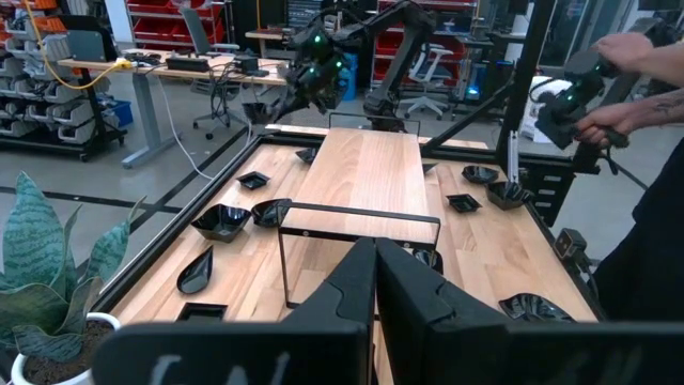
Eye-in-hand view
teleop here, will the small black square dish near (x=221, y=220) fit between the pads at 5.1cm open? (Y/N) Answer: N
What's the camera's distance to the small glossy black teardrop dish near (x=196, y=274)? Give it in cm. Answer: 55.2
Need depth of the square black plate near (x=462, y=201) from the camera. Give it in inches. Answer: 31.4
